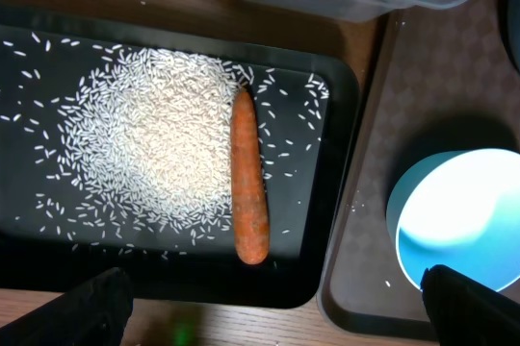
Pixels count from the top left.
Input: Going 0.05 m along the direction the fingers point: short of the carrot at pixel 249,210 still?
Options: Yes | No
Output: Yes
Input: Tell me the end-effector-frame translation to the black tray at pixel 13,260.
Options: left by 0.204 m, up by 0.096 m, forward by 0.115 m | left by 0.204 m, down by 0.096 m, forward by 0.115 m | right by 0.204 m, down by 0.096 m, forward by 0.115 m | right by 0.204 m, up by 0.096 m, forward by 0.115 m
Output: left by 0.204 m, down by 0.096 m, forward by 0.115 m
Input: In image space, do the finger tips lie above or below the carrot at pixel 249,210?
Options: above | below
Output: below
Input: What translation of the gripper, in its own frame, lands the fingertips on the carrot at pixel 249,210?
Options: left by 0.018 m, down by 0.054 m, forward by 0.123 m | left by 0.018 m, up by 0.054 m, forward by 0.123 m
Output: left by 0.018 m, down by 0.054 m, forward by 0.123 m
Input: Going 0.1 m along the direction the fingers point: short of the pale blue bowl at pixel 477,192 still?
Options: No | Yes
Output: Yes
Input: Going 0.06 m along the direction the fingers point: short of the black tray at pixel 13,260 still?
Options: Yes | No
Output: Yes
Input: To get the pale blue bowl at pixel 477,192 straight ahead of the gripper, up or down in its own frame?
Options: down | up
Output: down
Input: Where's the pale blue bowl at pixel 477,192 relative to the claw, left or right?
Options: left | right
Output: right
